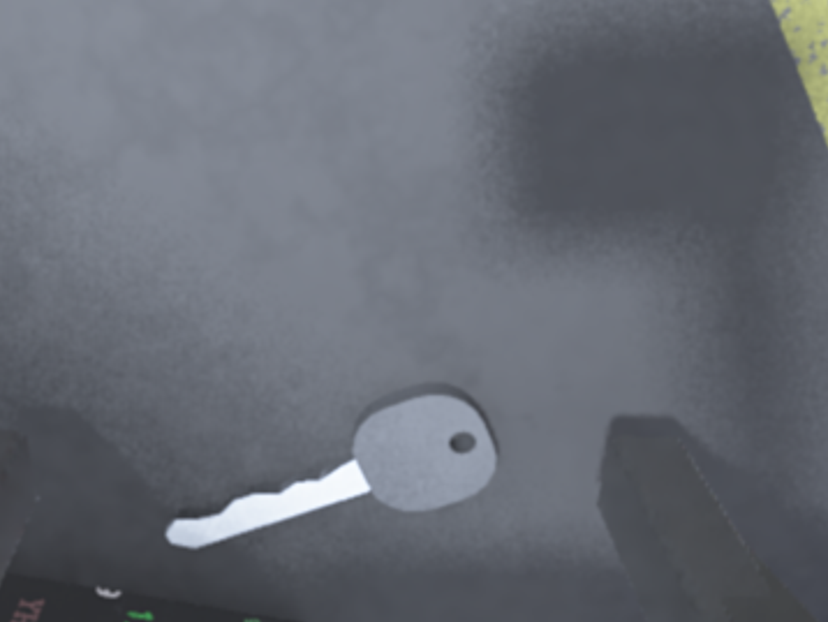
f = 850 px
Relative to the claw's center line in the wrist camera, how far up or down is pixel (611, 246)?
1.2 inches up
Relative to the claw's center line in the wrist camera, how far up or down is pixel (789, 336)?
0.7 inches up
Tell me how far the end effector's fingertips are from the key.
0.5 inches
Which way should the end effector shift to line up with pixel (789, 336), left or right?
right
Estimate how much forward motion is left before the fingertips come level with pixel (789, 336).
0.4 inches
